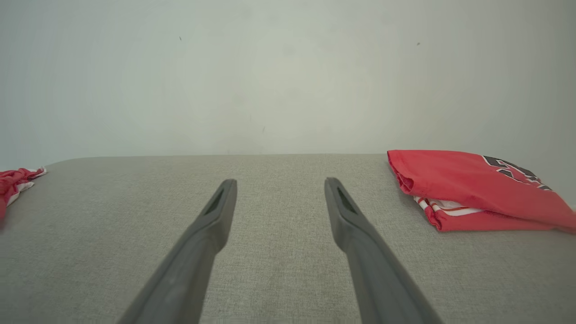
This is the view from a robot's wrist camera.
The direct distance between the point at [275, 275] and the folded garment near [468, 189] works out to 25.7 centimetres.
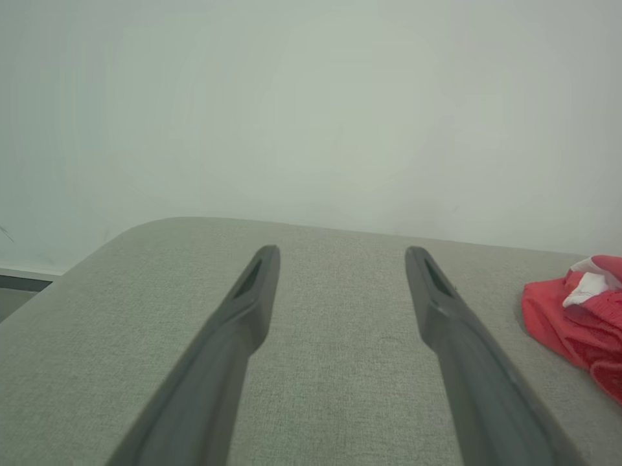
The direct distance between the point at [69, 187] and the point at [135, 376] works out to 65.2 centimetres.
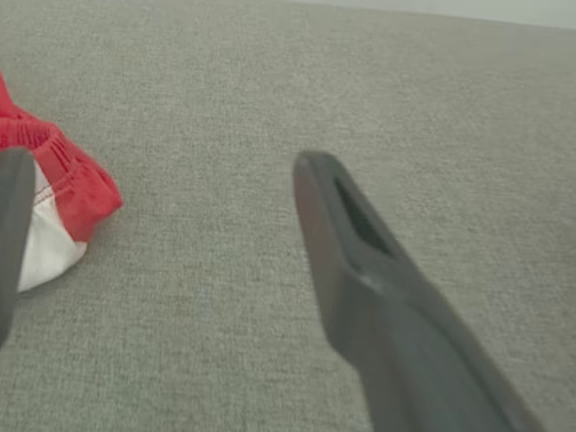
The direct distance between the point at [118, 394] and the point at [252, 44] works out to 23.9 centimetres.
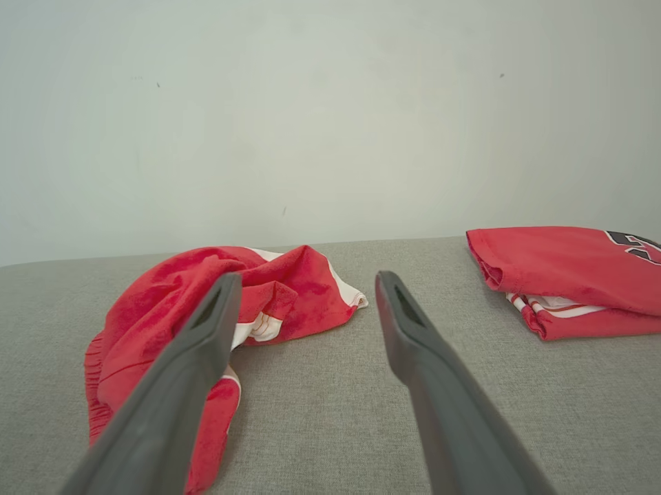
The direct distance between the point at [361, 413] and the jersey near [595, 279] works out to 23.9 centimetres.
